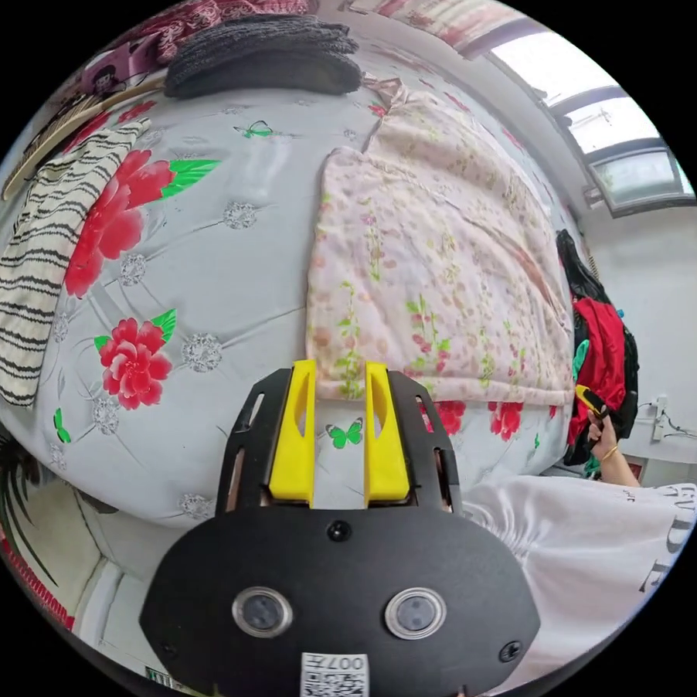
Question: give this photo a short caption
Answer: clothes laid out on a floral bed

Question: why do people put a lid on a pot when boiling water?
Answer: it traps the heat so the water boils faster.

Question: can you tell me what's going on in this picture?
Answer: a black and yellow gripper is over a grey flowery bed with a pale pink floral garment, a striped cloth and some dark folded fabric on it, while a person in white stands at the right.

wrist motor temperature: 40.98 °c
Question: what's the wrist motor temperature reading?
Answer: 40.98 °c

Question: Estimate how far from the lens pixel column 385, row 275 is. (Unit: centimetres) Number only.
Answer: 21.4

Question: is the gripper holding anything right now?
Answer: no, nothing

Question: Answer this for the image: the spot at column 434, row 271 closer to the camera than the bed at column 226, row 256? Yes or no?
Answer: no

